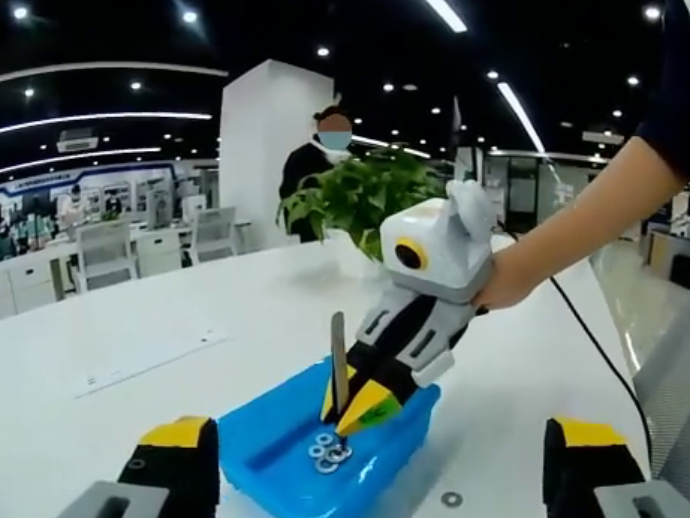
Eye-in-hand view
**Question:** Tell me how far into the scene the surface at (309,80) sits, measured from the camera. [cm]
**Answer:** Roughly 336.1 centimeters.

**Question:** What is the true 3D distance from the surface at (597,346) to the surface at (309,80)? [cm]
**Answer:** Around 387.1 centimeters.

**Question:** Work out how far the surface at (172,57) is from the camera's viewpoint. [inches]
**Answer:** 109.1 inches or so.

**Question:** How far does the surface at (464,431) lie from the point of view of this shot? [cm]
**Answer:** I'd estimate 24.8 centimeters.

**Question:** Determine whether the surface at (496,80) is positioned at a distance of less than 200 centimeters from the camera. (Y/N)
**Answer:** N

